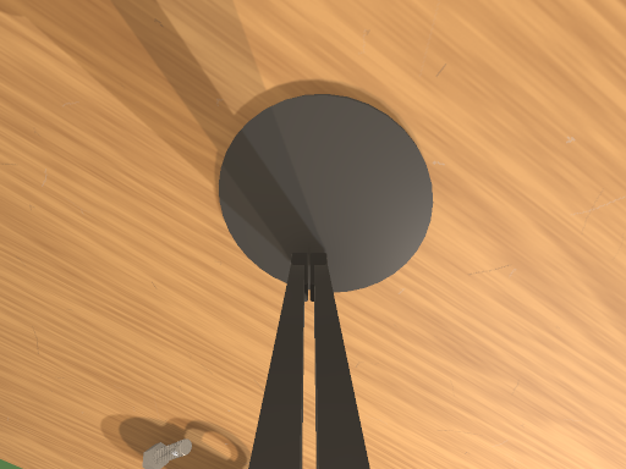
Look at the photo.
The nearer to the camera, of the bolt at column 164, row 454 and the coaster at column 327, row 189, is the coaster.
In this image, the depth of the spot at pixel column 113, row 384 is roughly 26 cm.
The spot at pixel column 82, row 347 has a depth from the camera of 24 cm.
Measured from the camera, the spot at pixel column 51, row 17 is 13 cm away.
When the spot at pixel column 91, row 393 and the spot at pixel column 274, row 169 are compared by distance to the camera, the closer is the spot at pixel column 274, row 169.
